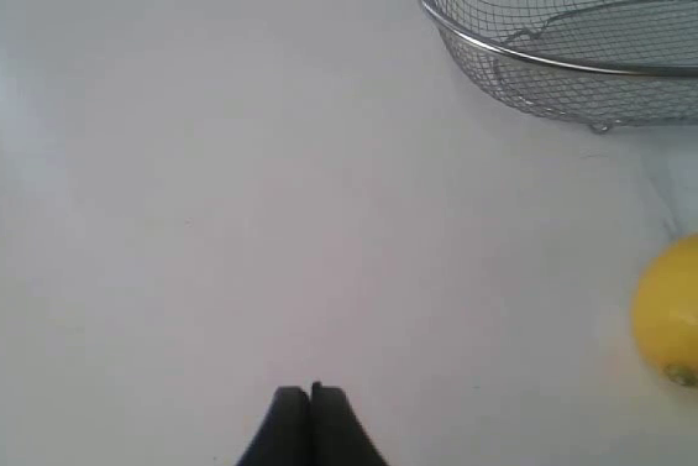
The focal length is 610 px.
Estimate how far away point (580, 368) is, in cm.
23.6
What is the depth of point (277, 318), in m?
0.27
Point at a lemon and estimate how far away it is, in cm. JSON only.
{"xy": [668, 309], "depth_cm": 20.5}
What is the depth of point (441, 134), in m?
0.35
